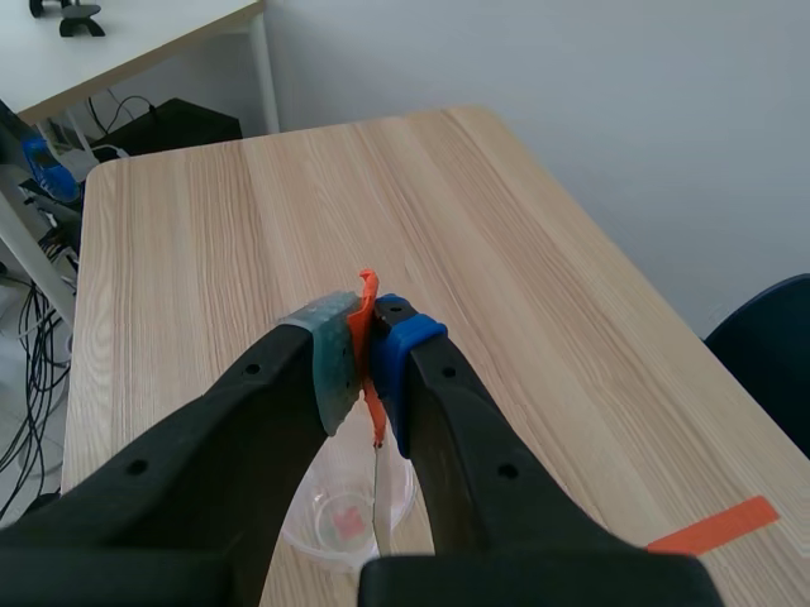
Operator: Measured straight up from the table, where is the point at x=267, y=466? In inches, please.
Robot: approx. 12 in
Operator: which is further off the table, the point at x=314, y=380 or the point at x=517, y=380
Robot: the point at x=314, y=380
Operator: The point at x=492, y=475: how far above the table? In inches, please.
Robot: approx. 13 in
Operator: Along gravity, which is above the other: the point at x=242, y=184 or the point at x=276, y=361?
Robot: the point at x=276, y=361
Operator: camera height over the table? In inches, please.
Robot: approx. 16 in
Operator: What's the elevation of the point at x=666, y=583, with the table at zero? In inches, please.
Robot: approx. 14 in
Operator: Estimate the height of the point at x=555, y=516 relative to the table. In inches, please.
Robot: approx. 13 in
